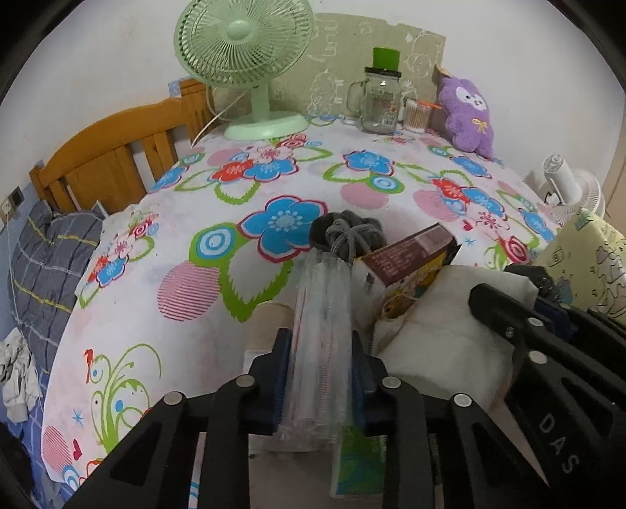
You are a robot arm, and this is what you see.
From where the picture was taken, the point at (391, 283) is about 11 cm away.
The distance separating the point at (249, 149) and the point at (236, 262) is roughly 26 cm.
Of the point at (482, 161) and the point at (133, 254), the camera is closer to the point at (133, 254).
